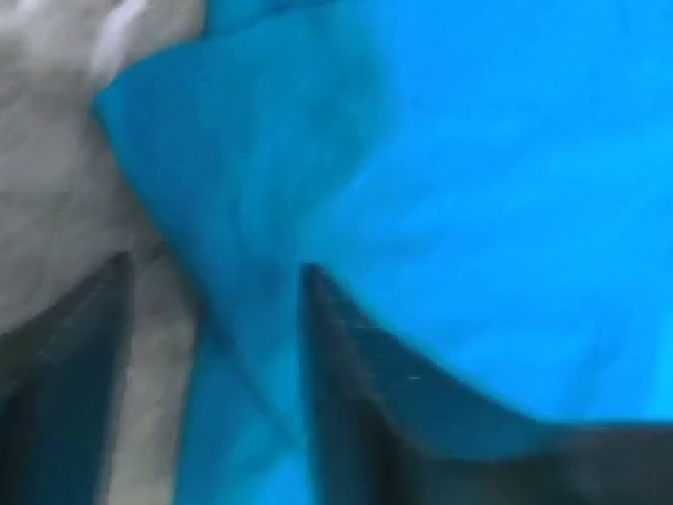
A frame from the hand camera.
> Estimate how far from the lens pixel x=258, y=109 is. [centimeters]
approx. 14.9 centimeters
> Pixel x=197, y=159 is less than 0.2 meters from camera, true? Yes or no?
yes
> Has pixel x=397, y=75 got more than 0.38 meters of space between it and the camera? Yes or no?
no
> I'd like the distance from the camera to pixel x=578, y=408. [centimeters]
approx. 22.7 centimeters
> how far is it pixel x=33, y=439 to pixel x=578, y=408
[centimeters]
approx. 18.1 centimeters
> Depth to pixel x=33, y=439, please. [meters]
approx. 0.078 meters
